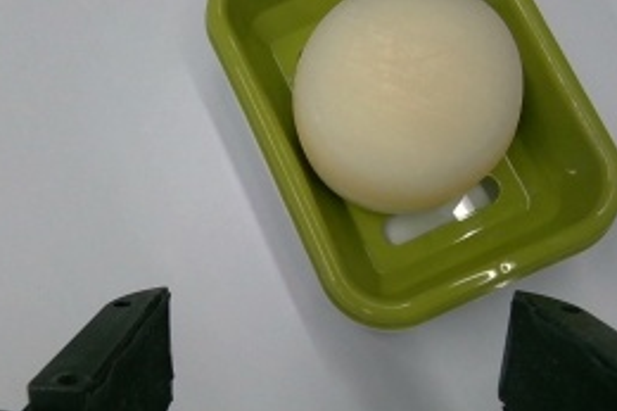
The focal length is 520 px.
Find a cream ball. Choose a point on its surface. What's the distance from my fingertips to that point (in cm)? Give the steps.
Where the fingertips would meet: at (327, 312), depth: about 11.2 cm
Cream ball: at (406, 98), depth: about 14.2 cm
Ahead = object depth - fingertip depth = 14.2 - 11.2 = 3.0 cm
Right of the fingertips: about 2.4 cm
Down from the fingertips: about -5.7 cm
Distance = sqrt(ahead^2 + right^2 + down^2) = sqrt(3.0^2 + 2.4^2 + (-5.7)^2) = 6.9 cm
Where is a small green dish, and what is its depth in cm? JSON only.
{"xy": [554, 200], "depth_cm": 16.6}
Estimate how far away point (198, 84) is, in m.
0.20
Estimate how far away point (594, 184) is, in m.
0.15
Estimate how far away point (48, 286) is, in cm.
19.3
